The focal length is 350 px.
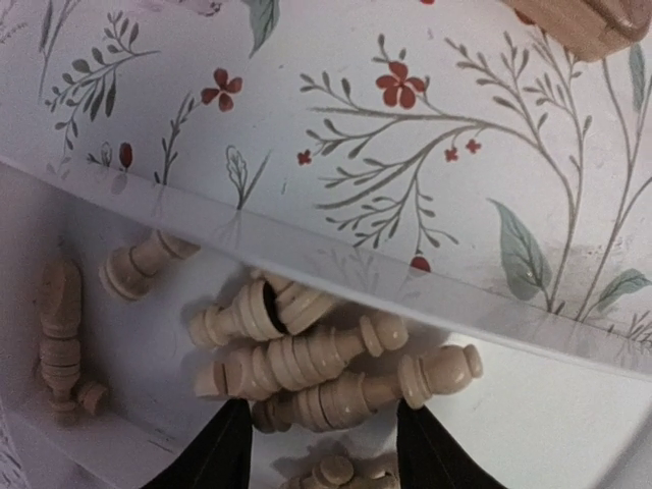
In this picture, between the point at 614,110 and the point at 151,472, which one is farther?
the point at 151,472

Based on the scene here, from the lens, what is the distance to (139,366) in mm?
108

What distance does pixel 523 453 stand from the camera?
96 mm

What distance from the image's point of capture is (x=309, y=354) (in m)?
0.084

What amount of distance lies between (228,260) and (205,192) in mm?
21

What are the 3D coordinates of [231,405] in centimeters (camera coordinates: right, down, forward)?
(-2.5, 4.5, 8.5)

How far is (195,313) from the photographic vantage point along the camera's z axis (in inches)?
3.96

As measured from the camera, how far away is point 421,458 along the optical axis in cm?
7.0

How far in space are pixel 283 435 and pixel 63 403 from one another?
8.6 centimetres

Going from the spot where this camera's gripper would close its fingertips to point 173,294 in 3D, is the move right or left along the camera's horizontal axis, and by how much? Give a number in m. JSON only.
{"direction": "left", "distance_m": 0.047}

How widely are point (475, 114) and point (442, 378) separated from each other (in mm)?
69

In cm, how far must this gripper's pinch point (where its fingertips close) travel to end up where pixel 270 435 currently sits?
2.7

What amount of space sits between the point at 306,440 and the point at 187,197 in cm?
8.7

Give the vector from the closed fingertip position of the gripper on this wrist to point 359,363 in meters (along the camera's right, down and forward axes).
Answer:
(0.010, -0.017, 0.001)

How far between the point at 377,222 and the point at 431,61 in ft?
0.152

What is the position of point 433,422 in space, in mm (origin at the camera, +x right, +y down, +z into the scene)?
(28, 46, 76)

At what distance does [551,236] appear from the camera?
0.279 feet

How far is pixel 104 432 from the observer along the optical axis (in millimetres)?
101

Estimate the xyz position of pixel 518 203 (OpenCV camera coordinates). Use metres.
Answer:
(0.053, -0.010, 0.085)

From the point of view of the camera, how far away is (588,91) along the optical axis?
0.248 ft

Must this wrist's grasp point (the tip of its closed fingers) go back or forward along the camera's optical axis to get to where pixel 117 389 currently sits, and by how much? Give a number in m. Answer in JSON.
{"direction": "forward", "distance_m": 0.019}

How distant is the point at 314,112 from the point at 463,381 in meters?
0.080

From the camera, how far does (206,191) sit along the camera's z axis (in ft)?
0.313

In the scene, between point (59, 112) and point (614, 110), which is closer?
point (614, 110)

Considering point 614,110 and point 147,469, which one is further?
point 147,469
